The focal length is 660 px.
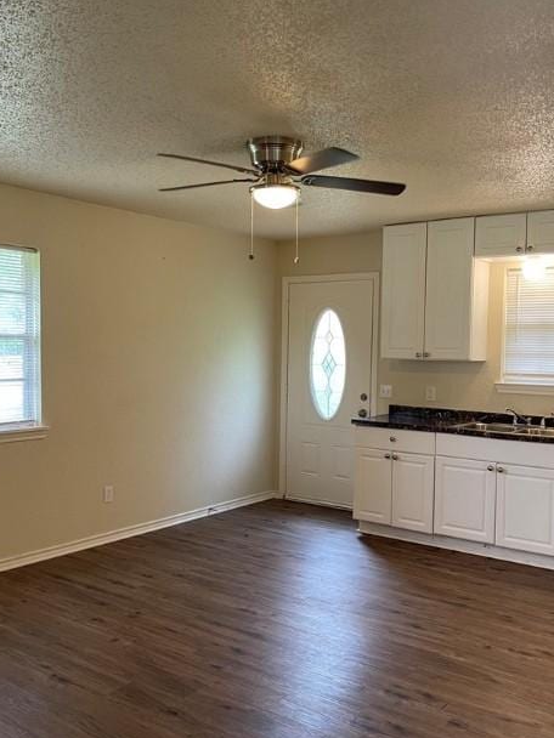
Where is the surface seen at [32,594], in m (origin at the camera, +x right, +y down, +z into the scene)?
(-1.45, 1.33, 3.91)

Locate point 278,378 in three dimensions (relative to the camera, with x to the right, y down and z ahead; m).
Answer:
(0.02, 0.09, 6.53)

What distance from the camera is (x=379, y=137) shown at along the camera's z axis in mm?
3175

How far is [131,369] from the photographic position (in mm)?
5141

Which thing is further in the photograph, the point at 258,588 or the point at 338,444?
the point at 338,444

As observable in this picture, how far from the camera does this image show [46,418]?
15.0 feet

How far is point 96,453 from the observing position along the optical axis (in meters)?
4.90

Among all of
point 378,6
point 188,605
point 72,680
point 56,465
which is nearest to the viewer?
point 378,6

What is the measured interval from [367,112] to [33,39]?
134 centimetres

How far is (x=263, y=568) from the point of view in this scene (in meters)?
4.40

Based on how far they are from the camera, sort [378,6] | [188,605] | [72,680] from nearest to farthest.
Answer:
[378,6] → [72,680] → [188,605]

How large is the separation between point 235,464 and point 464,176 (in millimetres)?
3394

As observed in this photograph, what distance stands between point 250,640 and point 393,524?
6.63ft

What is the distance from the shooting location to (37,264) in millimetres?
4499

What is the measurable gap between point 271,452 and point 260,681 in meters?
3.70

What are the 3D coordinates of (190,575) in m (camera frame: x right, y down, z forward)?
(-0.56, 1.34, 4.25)

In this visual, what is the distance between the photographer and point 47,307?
4550 millimetres

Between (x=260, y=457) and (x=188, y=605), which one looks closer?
(x=188, y=605)

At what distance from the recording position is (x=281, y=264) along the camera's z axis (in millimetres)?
6537

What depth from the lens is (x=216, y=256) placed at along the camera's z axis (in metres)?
5.86

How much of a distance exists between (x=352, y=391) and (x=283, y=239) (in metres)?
1.64

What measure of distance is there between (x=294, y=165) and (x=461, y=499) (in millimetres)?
2802

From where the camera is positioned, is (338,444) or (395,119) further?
(338,444)
